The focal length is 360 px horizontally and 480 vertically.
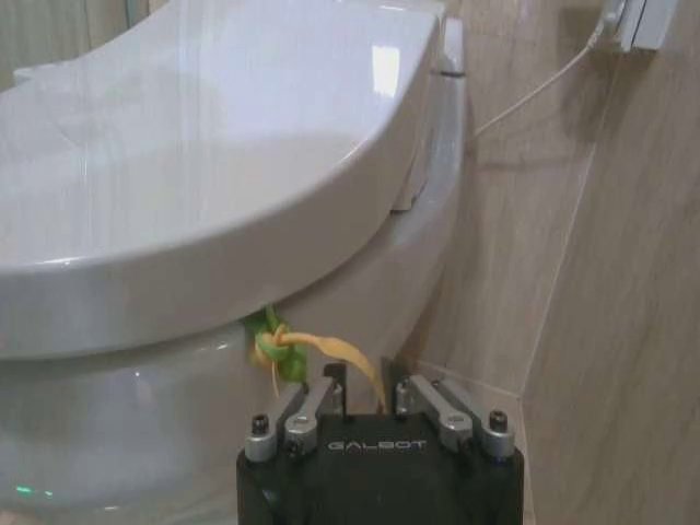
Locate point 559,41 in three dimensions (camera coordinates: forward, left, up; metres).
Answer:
(0.590, -0.347, 0.290)

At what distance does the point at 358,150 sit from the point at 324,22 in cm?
19.2

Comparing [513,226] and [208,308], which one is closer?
[208,308]

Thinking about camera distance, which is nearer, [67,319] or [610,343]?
[67,319]

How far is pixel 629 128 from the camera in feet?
1.684

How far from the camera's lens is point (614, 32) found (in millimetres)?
526

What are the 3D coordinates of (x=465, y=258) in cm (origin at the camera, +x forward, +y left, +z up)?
(69.9, -22.1, 1.6)

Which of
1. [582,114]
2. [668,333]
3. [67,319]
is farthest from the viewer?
[582,114]

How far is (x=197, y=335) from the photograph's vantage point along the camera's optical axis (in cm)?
20.2

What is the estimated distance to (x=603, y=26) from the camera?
1.764 ft

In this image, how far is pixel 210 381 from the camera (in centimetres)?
20.6

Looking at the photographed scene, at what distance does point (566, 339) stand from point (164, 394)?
0.608 m

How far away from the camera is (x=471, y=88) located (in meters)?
0.657

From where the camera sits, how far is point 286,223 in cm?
21.2

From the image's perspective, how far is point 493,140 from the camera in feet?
2.112

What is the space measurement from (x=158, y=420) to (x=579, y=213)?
66.9cm

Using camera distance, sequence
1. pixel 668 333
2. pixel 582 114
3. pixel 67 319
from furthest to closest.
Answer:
pixel 582 114, pixel 668 333, pixel 67 319

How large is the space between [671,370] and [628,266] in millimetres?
145

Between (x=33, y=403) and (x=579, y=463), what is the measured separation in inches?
22.24

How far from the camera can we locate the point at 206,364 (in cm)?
20.4

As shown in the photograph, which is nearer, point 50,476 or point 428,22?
point 50,476

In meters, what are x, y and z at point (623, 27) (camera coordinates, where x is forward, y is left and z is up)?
(0.505, -0.391, 0.263)

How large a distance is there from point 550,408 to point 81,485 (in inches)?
25.03
